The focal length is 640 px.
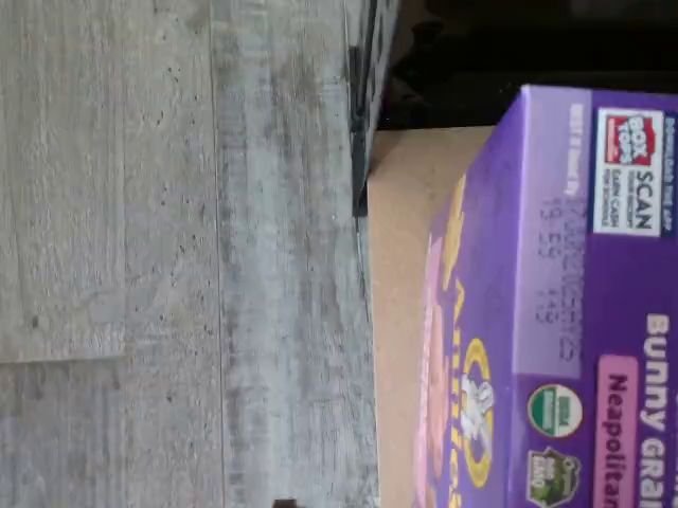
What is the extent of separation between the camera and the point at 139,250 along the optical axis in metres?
0.395

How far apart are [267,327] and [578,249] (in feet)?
0.943

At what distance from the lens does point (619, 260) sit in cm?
12.4

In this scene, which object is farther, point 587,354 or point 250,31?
point 250,31

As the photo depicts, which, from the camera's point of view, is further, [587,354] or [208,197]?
[208,197]

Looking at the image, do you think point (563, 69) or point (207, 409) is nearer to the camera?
point (563, 69)

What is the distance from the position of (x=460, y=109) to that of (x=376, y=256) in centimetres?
8.3

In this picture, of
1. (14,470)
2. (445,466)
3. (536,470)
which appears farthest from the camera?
(14,470)

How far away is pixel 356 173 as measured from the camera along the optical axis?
378 mm

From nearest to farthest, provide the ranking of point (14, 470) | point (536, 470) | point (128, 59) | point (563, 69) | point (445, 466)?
point (536, 470)
point (445, 466)
point (563, 69)
point (14, 470)
point (128, 59)

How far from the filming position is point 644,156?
0.416 feet

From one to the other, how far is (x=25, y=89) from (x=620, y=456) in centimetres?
40.8

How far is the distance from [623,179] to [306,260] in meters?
0.284

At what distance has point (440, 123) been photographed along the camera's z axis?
1.071 ft

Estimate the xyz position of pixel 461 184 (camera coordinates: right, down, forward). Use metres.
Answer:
(0.035, -0.025, 0.199)

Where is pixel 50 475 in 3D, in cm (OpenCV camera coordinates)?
(-17.5, 12.4, 37.9)

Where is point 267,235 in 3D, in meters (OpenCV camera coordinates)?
(-0.051, -0.019, 0.399)

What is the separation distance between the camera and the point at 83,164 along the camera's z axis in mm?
400

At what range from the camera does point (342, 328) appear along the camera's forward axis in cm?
39.4

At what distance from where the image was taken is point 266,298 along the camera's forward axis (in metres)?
0.395

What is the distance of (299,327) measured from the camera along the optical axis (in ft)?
1.291

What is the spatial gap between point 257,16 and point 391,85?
0.172m

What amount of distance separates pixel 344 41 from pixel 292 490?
11.12 inches
